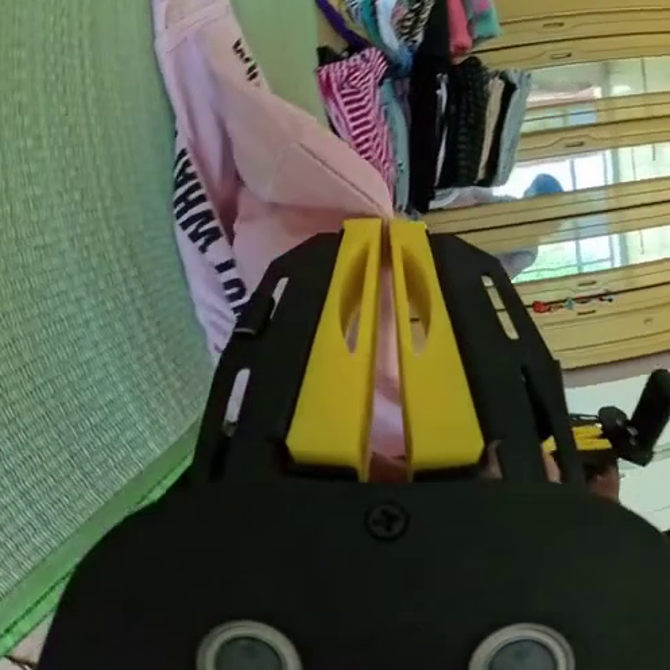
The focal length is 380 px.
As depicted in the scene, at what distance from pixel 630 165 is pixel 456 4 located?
3.835 feet

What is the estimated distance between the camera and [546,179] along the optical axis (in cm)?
152.5

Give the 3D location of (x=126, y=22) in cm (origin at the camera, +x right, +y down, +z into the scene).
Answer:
(-21.9, -27.8, 25.4)

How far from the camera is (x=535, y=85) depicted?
4.383ft

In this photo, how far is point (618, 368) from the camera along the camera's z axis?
1.761m

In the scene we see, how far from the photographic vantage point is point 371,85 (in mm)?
842

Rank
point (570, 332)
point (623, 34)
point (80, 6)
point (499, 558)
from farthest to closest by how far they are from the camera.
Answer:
point (570, 332) → point (623, 34) → point (80, 6) → point (499, 558)

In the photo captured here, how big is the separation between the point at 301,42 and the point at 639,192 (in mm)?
1763

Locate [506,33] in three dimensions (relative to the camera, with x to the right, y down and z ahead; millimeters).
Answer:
(775, -1360, 1244)

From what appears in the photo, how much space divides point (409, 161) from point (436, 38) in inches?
18.74

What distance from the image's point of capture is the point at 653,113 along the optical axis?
117.9 cm

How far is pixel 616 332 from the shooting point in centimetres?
171.3

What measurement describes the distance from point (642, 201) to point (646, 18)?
949mm

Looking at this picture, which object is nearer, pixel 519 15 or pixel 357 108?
pixel 357 108

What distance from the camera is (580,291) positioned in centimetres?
169.1

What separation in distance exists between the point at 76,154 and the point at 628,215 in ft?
6.879

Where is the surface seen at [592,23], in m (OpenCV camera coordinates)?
(1.187, -1.382, 1.070)

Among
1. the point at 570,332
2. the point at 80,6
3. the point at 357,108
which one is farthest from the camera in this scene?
the point at 570,332

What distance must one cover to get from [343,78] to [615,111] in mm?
1479

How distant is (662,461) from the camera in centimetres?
181.5

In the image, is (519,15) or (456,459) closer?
(456,459)

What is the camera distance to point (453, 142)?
119.4 cm
